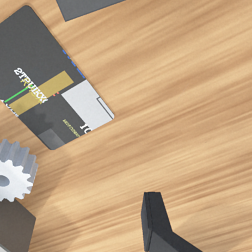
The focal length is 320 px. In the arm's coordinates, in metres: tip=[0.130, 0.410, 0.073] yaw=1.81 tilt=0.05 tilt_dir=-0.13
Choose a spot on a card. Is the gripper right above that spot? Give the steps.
Card: pixel (37, 79)
Where the gripper would land: (52, 103)
Offset right in the picture ≈ -0.008 m
Offset up in the picture ≈ 0.017 m
Picture right, in the arm's axes = (cos(yaw), sin(yaw)) = (cos(1.81), sin(1.81)) = (-0.237, 0.972)
Picture up, in the arm's axes = (-sin(yaw), cos(yaw)) = (-0.972, -0.237)
Move = offset right * picture right + offset up * picture up = -0.008 * (-0.237, 0.972) + 0.017 * (-0.972, -0.237) = (-0.015, -0.012) m
New position = tip + move = (0.130, 0.410) + (-0.015, -0.012) = (0.115, 0.398) m
Length of the move = sqrt((-0.015)^2 + (-0.012)^2) = 0.019 m
Lined up (within 0.02 m)? 0.019 < 0.02, so yes
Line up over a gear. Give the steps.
Gear: pixel (5, 165)
Where the gripper would land: (52, 103)
Offset right in the picture ≈ -0.030 m
Offset up in the picture ≈ -0.037 m
Picture right, in the arm's axes = (cos(yaw), sin(yaw)) = (cos(1.81), sin(1.81)) = (-0.237, 0.972)
Picture up, in the arm's axes = (-sin(yaw), cos(yaw)) = (-0.972, -0.237)
Move = offset right * picture right + offset up * picture up = -0.030 * (-0.237, 0.972) + (-0.037) * (-0.972, -0.237) = (0.043, -0.020) m
New position = tip + move = (0.130, 0.410) + (0.043, -0.020) = (0.173, 0.390) m
Length of the move = sqrt(0.043^2 + (-0.020)^2) = 0.047 m
Lined up before the move (within 0.02 m)? 0.047 >= 0.02, so no
